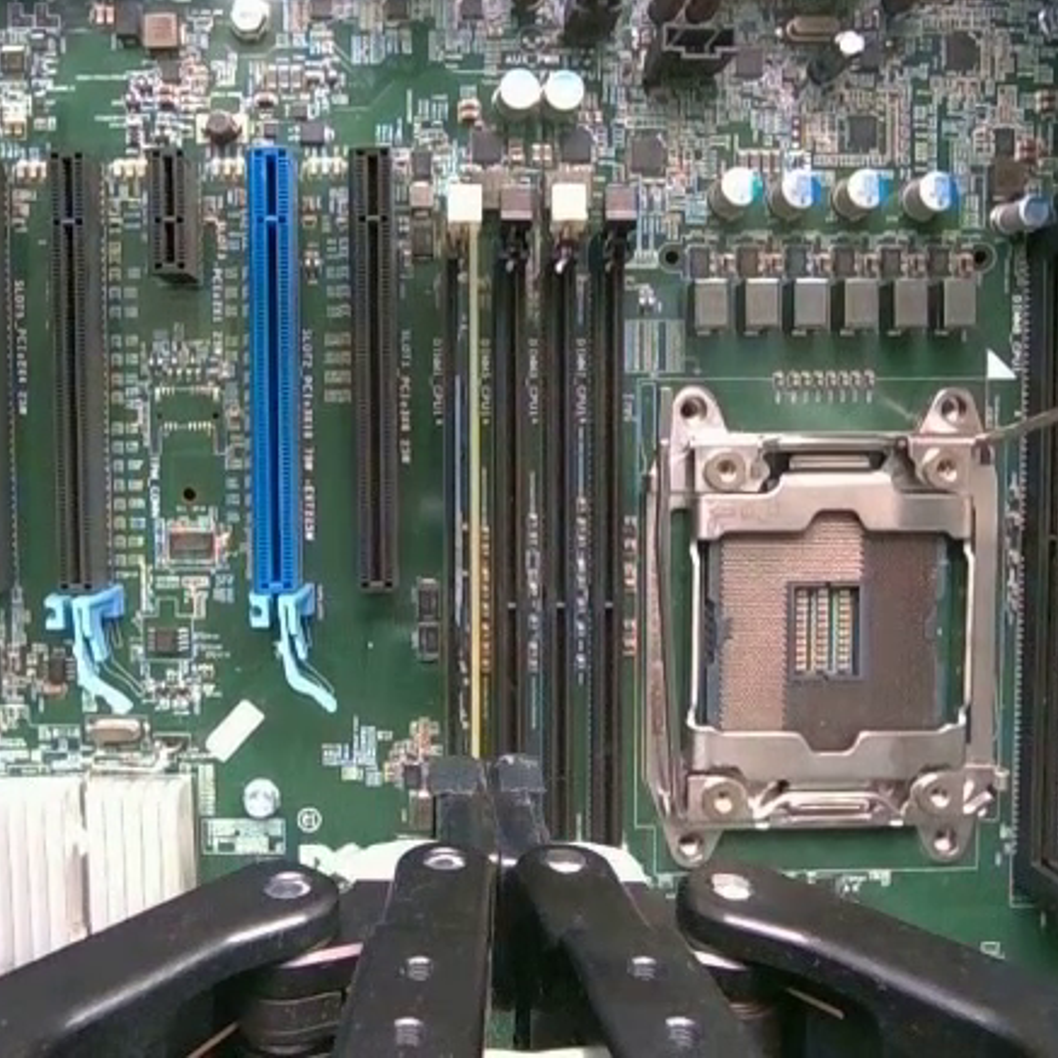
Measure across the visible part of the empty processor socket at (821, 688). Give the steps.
Real size ≈ 8.3 cm
Edge pixels: (817, 434), (824, 826)
Apparent size = √((824 − 817)² + (826 − 434)²) = 392 px
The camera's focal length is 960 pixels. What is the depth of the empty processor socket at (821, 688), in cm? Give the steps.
Distance from the camera = focal length × real size / apparent size = 960 × 8.3 / 392 = 20.3 cm
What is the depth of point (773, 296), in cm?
19.5
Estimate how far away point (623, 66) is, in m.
0.200
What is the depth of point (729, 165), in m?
0.201
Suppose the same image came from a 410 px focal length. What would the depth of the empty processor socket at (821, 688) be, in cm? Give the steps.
Distance from the camera = focal length × real size / apparent size = 410 × 8.3 / 392 = 8.7 cm
